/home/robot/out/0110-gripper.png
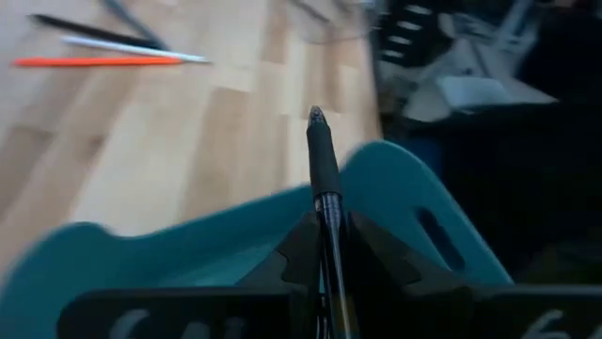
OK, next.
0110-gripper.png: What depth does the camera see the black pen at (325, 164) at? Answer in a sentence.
The distance from the camera to the black pen at (325, 164) is 115 mm.

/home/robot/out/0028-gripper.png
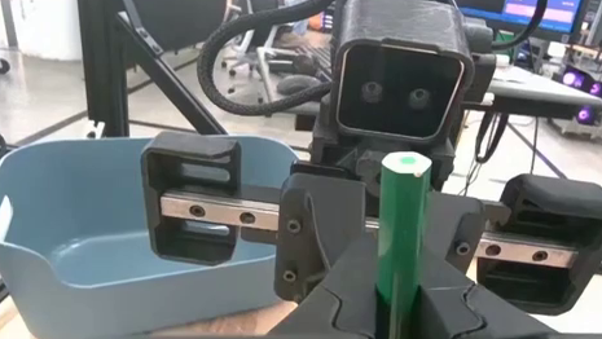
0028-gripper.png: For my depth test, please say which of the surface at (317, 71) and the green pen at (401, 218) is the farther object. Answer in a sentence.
Of the pair the surface at (317, 71) and the green pen at (401, 218), the one farther out is the surface at (317, 71).

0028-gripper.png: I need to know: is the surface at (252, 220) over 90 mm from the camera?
Yes.

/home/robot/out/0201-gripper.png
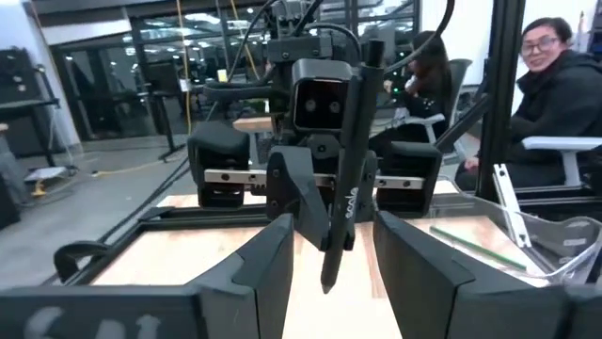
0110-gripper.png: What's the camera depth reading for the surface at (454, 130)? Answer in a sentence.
The image puts the surface at (454, 130) at a depth of 718 mm.

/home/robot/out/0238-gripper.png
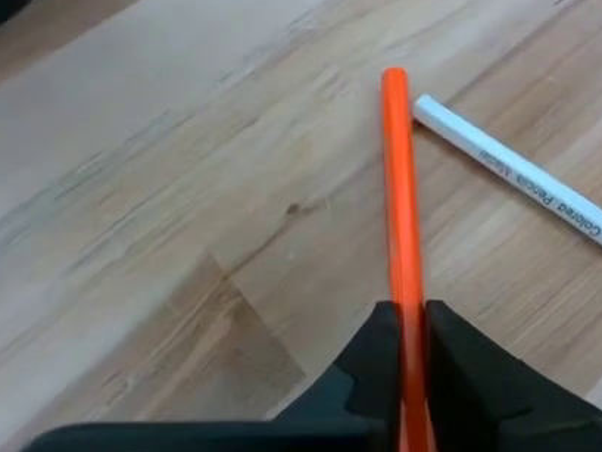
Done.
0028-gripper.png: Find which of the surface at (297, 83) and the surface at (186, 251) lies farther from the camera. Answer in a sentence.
Depth comparison of the surface at (297, 83) and the surface at (186, 251): the farther is the surface at (297, 83).

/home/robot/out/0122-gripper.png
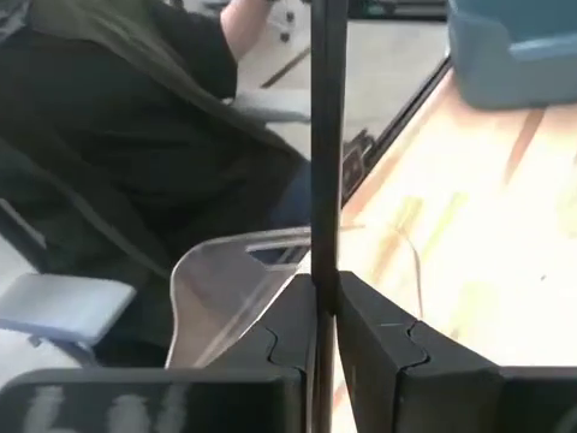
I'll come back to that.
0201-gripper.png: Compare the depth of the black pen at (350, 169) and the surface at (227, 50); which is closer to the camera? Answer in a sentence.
Looking at the black pen at (350, 169) and the surface at (227, 50), what sits nearer the lens is the black pen at (350, 169).

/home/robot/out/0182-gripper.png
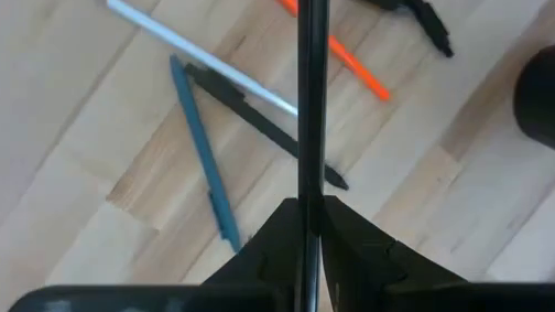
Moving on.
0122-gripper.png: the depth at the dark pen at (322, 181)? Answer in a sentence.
Seen from the camera, the dark pen at (322, 181) lies at a depth of 91 mm.

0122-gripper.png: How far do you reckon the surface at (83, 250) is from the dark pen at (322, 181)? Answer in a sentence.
A string stretched from the surface at (83, 250) to the dark pen at (322, 181) would measure 643 mm.

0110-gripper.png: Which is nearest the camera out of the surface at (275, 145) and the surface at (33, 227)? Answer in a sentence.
When the surface at (275, 145) and the surface at (33, 227) are compared by distance to the camera, the closer is the surface at (33, 227).

